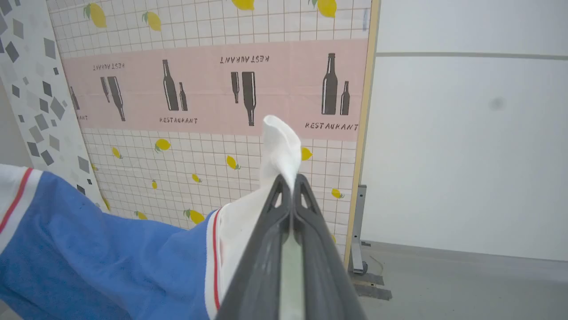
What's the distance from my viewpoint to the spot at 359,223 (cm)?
The depth is 100.4 cm.
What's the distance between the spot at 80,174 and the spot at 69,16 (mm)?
Roughly 743 mm.
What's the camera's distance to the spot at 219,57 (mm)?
About 730 mm.
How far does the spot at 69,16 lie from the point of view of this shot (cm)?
The depth is 80.3 cm.
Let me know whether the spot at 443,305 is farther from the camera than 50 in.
no
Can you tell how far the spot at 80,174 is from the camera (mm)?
The depth is 1103 mm.
